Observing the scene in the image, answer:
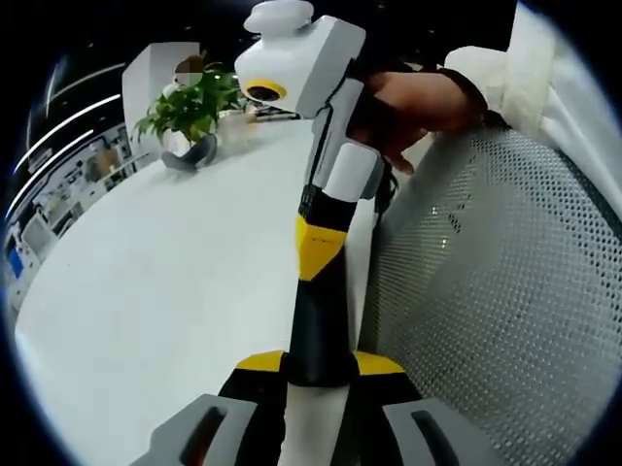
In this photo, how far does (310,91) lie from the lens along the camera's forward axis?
0.10m

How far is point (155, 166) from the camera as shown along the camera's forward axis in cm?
63.8

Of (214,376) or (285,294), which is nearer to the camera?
(214,376)

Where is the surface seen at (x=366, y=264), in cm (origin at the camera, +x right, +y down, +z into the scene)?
(4.2, 1.4, 18.9)

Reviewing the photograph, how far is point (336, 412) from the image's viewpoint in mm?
95

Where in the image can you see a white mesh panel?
(497,310)

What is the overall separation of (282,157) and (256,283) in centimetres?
38.7

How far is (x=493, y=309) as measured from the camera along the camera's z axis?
7.1 centimetres

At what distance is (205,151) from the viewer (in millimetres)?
473

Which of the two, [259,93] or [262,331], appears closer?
[259,93]

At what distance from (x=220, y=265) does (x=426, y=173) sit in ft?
0.70

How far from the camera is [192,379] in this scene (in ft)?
0.34

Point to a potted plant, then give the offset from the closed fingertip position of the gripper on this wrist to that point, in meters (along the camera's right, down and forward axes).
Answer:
(190, 107), offset (-0.366, -0.450, 0.257)

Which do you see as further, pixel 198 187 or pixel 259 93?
pixel 198 187

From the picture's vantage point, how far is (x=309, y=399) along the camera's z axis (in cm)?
10.2

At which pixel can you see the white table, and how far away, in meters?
(166, 291), 0.161 meters

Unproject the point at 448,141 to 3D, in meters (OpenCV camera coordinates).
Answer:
(0.104, -0.089, 0.128)

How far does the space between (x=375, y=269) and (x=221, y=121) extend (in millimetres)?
577

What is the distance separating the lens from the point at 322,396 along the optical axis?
0.338 ft

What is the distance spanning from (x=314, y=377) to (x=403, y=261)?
4.37 inches
